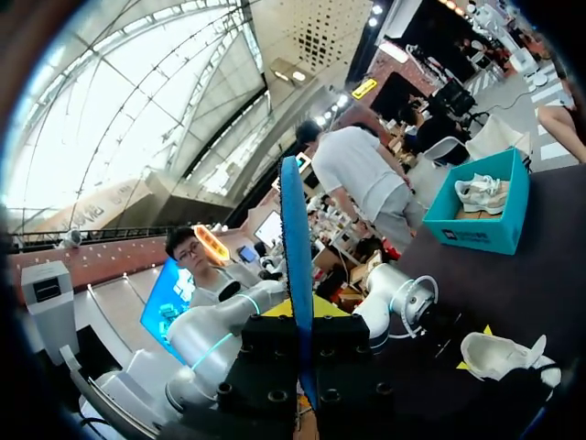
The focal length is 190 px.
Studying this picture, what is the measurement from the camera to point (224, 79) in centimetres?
369.6

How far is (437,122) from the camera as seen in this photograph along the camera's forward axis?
1.227 meters

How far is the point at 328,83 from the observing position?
507.8 centimetres

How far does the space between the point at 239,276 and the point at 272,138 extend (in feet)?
20.182

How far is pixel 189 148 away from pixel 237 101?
2032 millimetres

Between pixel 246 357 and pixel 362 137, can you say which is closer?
pixel 246 357

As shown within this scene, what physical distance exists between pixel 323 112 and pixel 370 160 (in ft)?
18.617

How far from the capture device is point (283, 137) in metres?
6.378

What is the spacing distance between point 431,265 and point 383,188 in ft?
2.281

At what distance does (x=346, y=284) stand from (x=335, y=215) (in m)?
1.258

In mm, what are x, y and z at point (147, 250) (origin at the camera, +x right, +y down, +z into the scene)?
(-3010, 478, 2723)

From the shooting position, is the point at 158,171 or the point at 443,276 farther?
the point at 158,171

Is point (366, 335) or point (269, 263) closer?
point (366, 335)

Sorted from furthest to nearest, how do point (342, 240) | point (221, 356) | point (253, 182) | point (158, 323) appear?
point (253, 182) > point (342, 240) > point (158, 323) > point (221, 356)

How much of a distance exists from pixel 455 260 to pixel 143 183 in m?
5.851

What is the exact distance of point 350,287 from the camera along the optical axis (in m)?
2.089

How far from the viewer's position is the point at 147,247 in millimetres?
2797

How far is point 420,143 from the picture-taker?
4.862ft

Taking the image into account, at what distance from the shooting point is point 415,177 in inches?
132.70

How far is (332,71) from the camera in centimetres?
473.4

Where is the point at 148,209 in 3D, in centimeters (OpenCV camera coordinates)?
(-418.9, -42.6, 384.8)

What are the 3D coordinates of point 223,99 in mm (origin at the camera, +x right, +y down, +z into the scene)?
(-2346, -3577, 4256)

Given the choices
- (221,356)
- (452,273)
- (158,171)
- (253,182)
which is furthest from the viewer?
(253,182)
